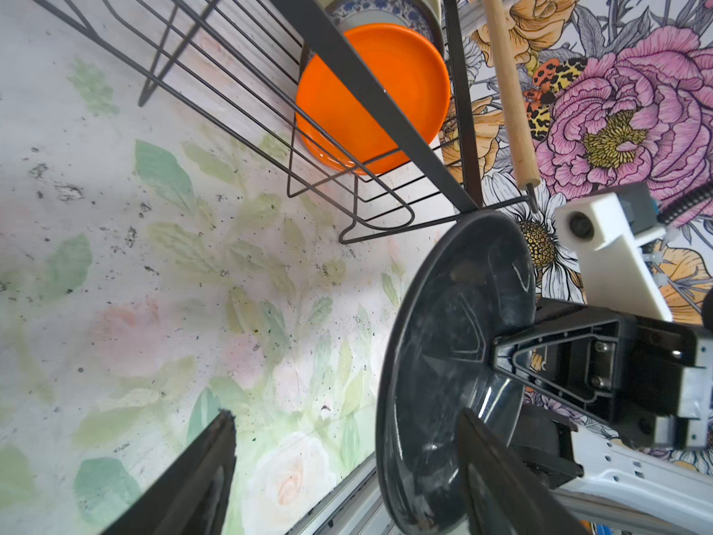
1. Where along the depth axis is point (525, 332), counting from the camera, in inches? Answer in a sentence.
The distance between the lens and point (525, 332) is 8in.
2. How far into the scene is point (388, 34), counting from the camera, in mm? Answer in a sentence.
The distance from the camera to point (388, 34) is 245mm.
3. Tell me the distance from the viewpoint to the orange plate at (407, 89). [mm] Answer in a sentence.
From the viewpoint of this photo, the orange plate at (407, 89) is 287mm away.
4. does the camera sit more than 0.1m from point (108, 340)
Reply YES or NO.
YES
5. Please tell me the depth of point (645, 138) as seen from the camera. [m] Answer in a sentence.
Point (645, 138) appears at a camera distance of 0.56m.
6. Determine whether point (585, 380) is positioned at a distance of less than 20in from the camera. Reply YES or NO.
YES
